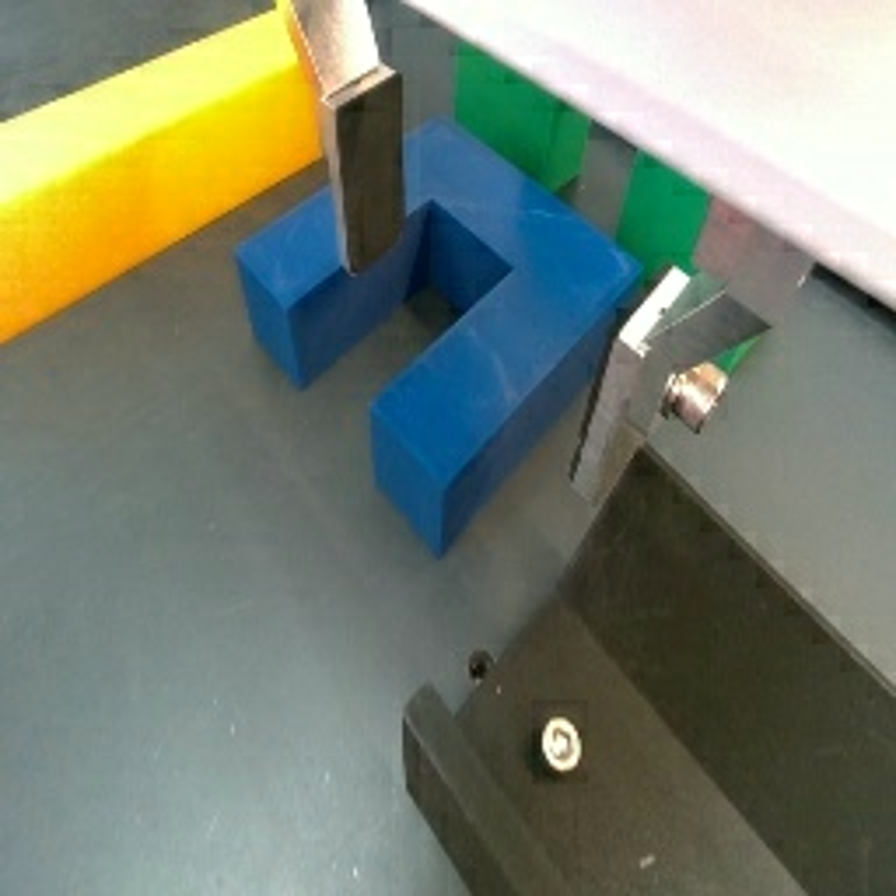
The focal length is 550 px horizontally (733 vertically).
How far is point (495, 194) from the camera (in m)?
0.202
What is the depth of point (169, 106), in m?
0.207
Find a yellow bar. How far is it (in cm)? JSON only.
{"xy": [99, 180], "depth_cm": 19.7}
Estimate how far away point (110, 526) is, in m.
0.169
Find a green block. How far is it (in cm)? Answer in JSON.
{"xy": [544, 134], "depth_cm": 23.2}
